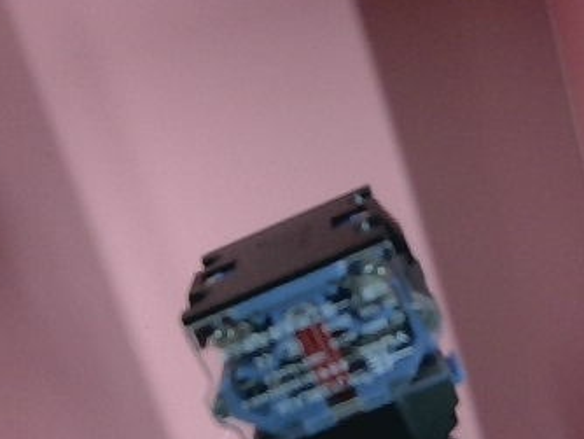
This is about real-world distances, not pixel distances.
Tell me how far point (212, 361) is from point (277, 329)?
0.010 meters

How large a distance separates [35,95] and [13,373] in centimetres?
8.5

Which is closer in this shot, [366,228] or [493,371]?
[366,228]

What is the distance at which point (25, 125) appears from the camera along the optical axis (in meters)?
0.247

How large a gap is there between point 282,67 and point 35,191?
0.271ft

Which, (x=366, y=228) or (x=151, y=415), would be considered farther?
(x=151, y=415)

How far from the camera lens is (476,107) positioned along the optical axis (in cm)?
25.8

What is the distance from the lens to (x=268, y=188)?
0.258m

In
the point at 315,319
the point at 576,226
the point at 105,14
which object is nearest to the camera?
the point at 315,319

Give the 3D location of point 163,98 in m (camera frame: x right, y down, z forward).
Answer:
(-0.038, -0.036, 0.250)

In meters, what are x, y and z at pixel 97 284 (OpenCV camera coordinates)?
(-0.060, 0.020, 0.257)

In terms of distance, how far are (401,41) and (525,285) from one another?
3.61 inches

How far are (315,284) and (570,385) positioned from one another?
0.193 meters

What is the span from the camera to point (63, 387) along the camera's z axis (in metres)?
0.260

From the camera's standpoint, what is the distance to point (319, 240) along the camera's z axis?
12.6 cm

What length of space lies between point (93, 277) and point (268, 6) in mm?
99

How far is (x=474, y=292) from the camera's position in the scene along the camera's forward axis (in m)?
0.268

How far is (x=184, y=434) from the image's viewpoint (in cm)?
26.6

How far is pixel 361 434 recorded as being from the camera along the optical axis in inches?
4.70

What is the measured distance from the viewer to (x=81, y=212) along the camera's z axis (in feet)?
0.830

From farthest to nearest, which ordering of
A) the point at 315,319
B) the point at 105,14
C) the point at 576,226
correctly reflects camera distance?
the point at 576,226, the point at 105,14, the point at 315,319

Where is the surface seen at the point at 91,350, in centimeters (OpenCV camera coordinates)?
(-6.2, 4.1, 26.0)
